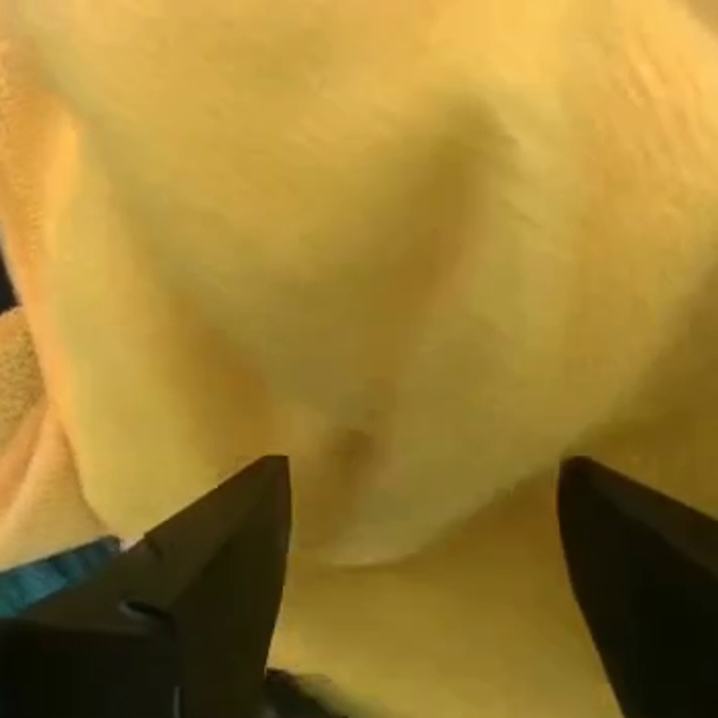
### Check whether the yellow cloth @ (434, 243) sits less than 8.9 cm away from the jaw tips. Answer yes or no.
Yes.

